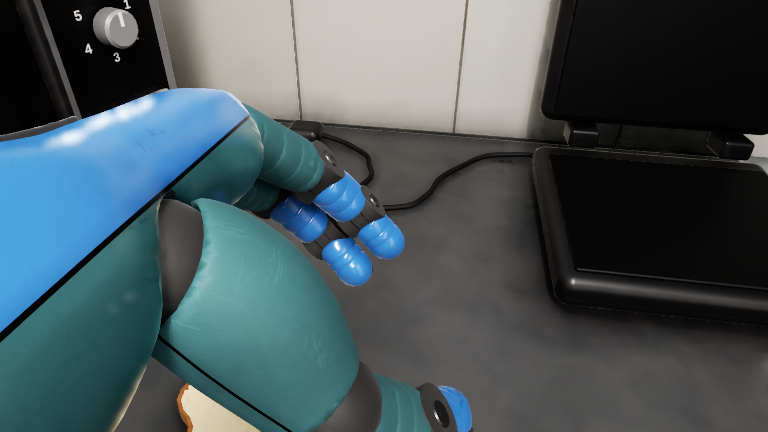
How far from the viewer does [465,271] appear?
0.461 meters

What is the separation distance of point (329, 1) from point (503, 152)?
27.2cm

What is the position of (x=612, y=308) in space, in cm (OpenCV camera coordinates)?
(17.8, 7.2, 40.4)

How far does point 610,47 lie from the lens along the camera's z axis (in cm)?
50.5

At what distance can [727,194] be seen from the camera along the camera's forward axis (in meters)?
0.491

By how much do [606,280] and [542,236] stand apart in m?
0.112

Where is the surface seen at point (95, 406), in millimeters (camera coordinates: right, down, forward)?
(-35, 23, 63)

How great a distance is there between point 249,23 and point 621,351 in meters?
0.540

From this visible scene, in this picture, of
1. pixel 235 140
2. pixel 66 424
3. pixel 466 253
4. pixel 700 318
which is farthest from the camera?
pixel 466 253

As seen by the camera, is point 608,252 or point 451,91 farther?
point 451,91

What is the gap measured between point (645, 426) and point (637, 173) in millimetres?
269

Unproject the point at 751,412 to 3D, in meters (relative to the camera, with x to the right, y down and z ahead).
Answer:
(0.248, 0.133, 0.349)

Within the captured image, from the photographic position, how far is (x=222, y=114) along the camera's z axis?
0.379ft

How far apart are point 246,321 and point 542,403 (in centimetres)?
31.9

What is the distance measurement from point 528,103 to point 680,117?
0.172 m

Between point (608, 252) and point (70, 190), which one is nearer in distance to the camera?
point (70, 190)

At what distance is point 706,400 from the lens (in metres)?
0.356

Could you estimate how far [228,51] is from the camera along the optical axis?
659 mm

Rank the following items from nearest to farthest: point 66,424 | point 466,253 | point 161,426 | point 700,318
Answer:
point 66,424 < point 161,426 < point 700,318 < point 466,253

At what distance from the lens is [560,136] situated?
2.167 ft

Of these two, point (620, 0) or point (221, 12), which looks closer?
point (620, 0)

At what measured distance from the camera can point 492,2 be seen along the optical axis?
581 mm

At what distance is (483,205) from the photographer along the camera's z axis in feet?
1.791
